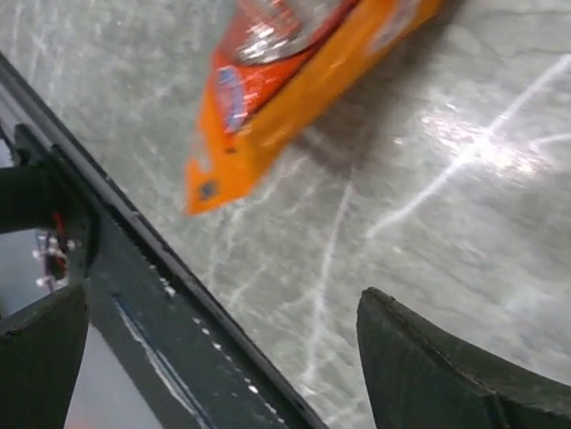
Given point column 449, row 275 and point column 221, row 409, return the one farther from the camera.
Point column 221, row 409.
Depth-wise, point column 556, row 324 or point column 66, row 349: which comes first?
Point column 66, row 349.
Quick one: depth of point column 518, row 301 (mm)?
189 millimeters.
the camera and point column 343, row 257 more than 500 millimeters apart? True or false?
False.
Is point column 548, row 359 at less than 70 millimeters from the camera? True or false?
False.
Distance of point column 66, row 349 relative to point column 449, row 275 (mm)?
142 millimeters.
